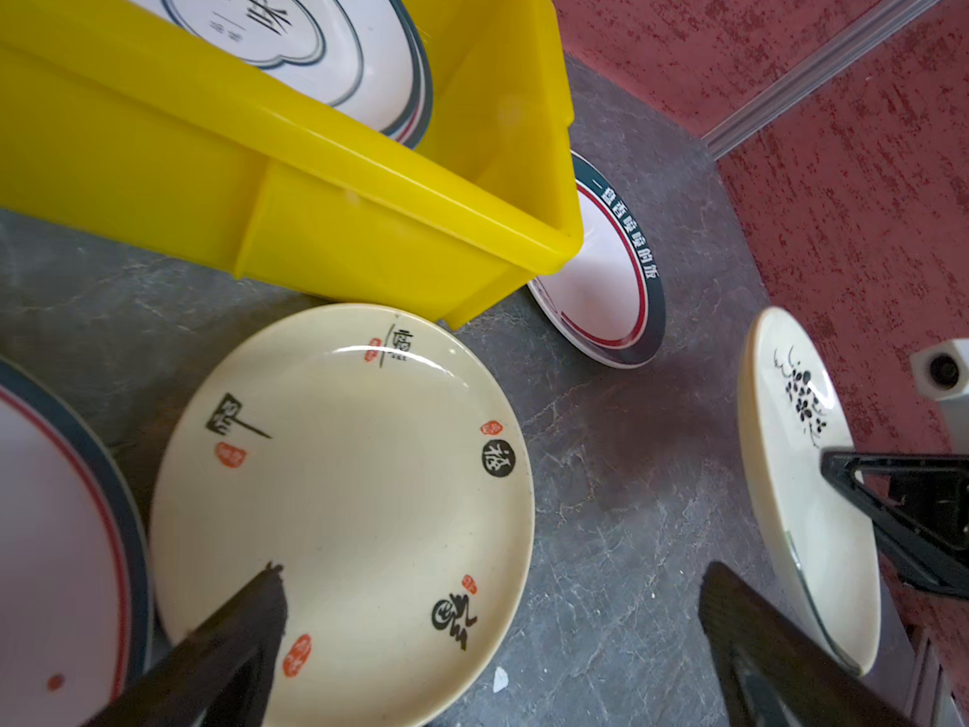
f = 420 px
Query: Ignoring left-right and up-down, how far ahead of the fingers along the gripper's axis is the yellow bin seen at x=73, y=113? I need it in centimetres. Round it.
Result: 6 cm more.
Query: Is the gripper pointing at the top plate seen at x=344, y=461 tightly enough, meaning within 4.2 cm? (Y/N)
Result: N
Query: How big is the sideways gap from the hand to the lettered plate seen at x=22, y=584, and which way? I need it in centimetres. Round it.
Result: It comes to 12 cm left.
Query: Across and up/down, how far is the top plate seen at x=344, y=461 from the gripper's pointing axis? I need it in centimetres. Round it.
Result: You'd move 6 cm left and 3 cm down.
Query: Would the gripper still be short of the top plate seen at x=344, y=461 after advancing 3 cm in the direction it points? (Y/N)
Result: Y
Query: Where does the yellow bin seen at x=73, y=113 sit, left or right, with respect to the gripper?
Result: The answer is left.
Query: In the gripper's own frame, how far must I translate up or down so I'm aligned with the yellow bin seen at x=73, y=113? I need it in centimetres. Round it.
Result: It's 9 cm up in the gripper's frame.
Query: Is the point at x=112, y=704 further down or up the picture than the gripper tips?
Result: The point at x=112, y=704 is further down in the picture.
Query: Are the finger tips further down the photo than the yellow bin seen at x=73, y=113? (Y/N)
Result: Y.
